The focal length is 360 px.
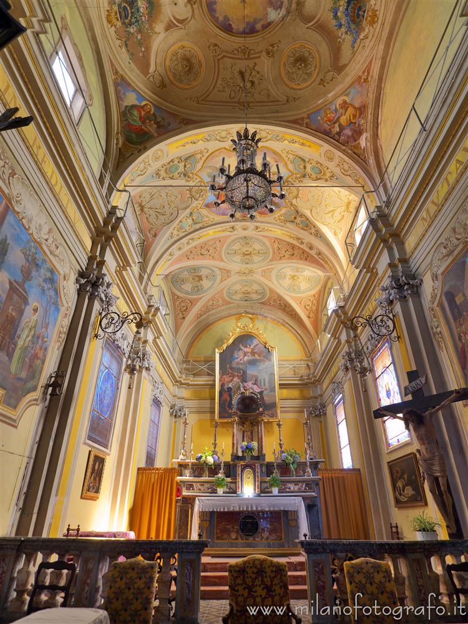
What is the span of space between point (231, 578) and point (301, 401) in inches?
528

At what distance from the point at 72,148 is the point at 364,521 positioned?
11.5 metres

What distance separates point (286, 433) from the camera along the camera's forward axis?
15648mm

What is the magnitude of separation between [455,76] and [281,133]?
193 inches

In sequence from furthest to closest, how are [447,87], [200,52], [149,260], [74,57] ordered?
[149,260] > [200,52] > [74,57] > [447,87]

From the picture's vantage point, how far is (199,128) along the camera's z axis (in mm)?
9695

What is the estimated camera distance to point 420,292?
723cm

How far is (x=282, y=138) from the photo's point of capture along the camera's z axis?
10109mm

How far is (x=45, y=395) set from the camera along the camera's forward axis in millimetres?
6062

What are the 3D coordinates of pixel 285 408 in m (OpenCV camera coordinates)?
(2.31, 4.33, 16.25)

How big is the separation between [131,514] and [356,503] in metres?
6.27

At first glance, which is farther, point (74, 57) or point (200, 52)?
point (200, 52)

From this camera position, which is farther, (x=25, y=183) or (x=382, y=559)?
(x=25, y=183)

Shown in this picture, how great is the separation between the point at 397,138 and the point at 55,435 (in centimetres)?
933

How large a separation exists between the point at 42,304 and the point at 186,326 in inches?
441

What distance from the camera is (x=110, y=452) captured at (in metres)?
8.95

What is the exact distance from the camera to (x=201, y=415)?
635 inches

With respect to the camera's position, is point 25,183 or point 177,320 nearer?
point 25,183

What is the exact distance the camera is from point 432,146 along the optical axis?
252 inches

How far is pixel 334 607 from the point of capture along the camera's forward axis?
337 centimetres

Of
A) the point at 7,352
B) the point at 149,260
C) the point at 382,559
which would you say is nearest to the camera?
the point at 382,559

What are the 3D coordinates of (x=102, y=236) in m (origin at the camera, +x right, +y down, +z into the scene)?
(-2.99, -1.72, 8.20)

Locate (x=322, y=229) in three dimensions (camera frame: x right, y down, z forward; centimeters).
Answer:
(295, -275, 1212)
